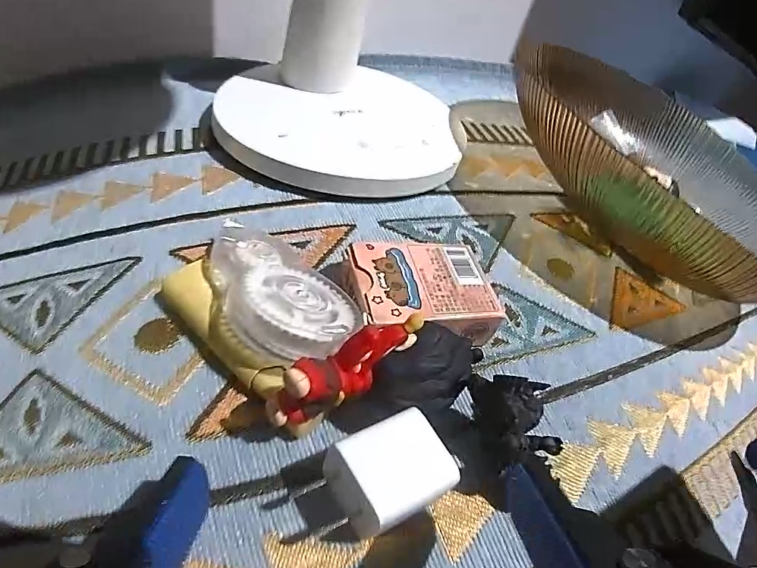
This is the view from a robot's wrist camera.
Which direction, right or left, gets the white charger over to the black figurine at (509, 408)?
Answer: right
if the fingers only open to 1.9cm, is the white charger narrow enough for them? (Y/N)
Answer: N
